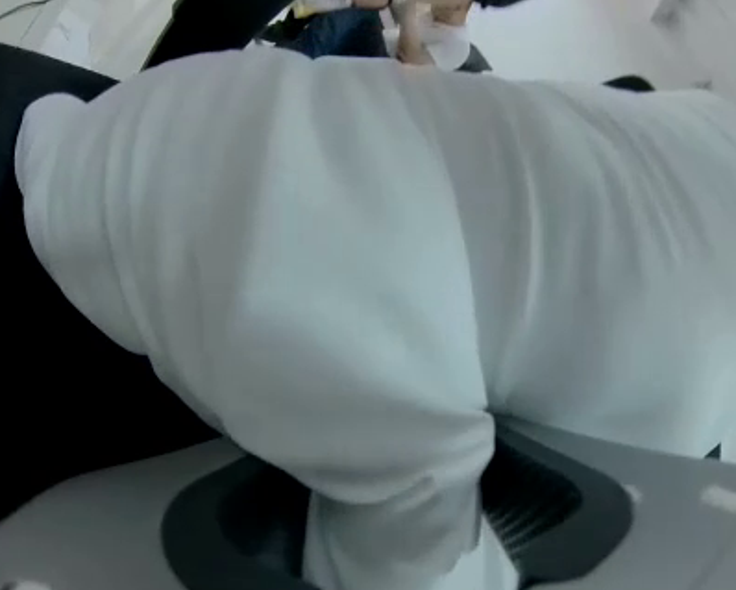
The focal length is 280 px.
Question: Distance of the surface at (380,47) from the lens?
Answer: approximately 97.8 cm

Question: I need to know which is nearer the camera, the surface at (576,65) or the surface at (381,41).
Answer: the surface at (381,41)

Question: the camera and the surface at (474,58) less than 260 cm apart? (yes/no)
Answer: yes

Question: Length of the straight line joining the surface at (576,65) and the surface at (381,41)?
Answer: approximately 139.6 cm

Question: How far apart are the surface at (380,47) and the surface at (474,58) in real space, point to point?
Answer: approximately 57.6 cm

